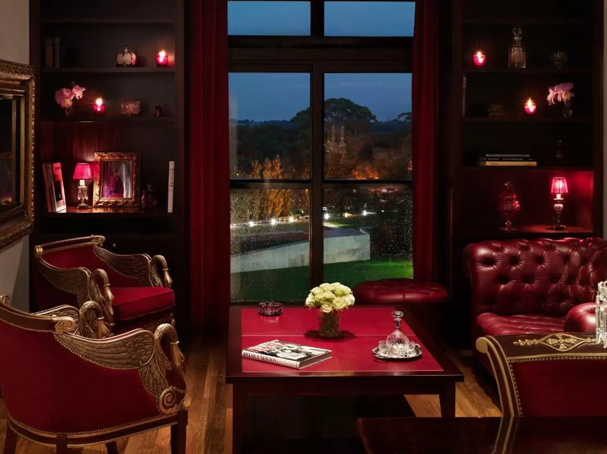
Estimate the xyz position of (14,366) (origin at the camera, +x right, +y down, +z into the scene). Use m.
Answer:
(-1.09, 0.53, 3.13)

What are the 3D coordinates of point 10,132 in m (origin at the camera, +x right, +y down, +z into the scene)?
(-1.75, -0.57, 4.97)

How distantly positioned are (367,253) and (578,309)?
305cm

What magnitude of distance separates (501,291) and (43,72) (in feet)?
11.2

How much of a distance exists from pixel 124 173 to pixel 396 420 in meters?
4.31

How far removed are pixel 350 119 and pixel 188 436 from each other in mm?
3321

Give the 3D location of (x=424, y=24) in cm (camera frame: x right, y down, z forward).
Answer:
(89, -150, 630)

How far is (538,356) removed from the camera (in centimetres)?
238

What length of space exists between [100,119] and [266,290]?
2.00 metres

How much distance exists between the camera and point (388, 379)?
3624 mm

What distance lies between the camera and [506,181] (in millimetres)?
6311

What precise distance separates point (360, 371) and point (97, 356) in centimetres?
116

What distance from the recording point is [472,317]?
5308 millimetres

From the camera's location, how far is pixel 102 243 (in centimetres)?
553

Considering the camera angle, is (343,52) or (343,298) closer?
(343,298)

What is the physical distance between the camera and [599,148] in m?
5.93

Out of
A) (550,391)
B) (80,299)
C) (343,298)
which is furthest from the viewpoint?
(80,299)

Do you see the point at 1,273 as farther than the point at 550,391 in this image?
Yes

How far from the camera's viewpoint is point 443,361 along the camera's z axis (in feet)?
12.5

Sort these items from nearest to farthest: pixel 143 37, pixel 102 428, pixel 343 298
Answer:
1. pixel 102 428
2. pixel 343 298
3. pixel 143 37

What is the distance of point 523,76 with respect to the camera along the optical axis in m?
6.26

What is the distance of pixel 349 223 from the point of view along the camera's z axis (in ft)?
22.4

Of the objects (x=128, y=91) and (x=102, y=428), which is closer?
(x=102, y=428)
